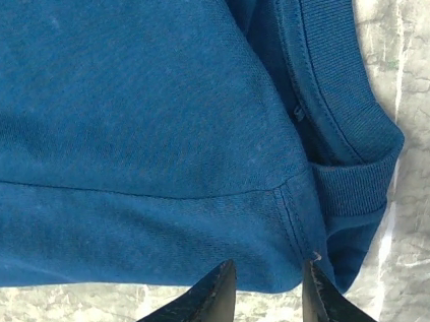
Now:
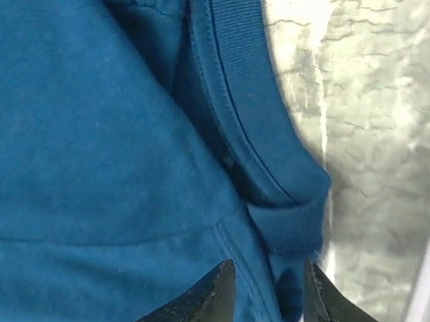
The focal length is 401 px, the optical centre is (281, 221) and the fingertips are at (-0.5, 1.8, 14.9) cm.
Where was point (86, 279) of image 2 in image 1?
[143, 233]
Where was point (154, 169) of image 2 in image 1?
[222, 121]
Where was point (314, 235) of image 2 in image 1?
[379, 195]
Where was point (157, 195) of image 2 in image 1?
[222, 150]
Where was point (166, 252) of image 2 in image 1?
[224, 210]
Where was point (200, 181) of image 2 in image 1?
[269, 138]
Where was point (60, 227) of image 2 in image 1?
[121, 177]
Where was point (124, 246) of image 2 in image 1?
[184, 200]
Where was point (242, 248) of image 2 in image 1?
[301, 212]
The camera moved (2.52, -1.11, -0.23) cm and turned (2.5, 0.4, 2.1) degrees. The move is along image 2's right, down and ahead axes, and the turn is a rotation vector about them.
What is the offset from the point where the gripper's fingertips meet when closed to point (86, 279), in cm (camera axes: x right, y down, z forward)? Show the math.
In image 1: (143, 233)
Lens distortion: small
Corrected for the turn = (143, 233) rotated by (-2.5, -0.4, -2.1) degrees = (140, 256)
Parallax in x = 140 − 86 = 54 px
Pixels from centre = 140 − 281 = -141 px
Depth = (focal length × move right − pixels from centre × move ahead) / parallax = (401 × 2.52 − (-141) × (-0.23)) / 54 = (1010.52 − 32.43) / 54 = 978.09 / 54 = 18.1 cm
Right of the camera = (x − centre x) × depth / focal length = (86 − 281) × 18.1 / 401 = -8.8 cm
Down from the camera = (y − centre y) × depth / focal length = (279 − 221) × 18.1 / 401 = 2.6 cm
Offset = (right, down, depth) − fingertips = (-8.8, 2.6, 18.1) − (-0.5, 1.8, 14.9) = (-8.3, 0.8, 3.2) cm
If I closed now, would that point be between the fingertips? no
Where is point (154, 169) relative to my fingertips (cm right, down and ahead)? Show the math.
In image 1: (222, 121)
Lens distortion: small
Corrected for the turn = (222, 121) rotated by (-2.5, -0.4, -2.1) degrees = (216, 142)
Parallax in x = 216 − 154 = 62 px
Pixels from centre = 216 − 281 = -65 px
Depth = (focal length × move right − pixels from centre × move ahead) / parallax = (401 × 2.52 − (-65) × (-0.23)) / 62 = (1010.52 − 14.95) / 62 = 995.57 / 62 = 16.1 cm
Right of the camera = (x − centre x) × depth / focal length = (154 − 281) × 16.1 / 401 = -5.1 cm
Down from the camera = (y − centre y) × depth / focal length = (169 − 221) × 16.1 / 401 = -2.1 cm
Offset = (right, down, depth) − fingertips = (-5.1, -2.1, 16.1) − (-0.5, 1.8, 14.9) = (-4.6, -3.9, 1.2) cm
If I closed now, would that point be between the fingertips? no
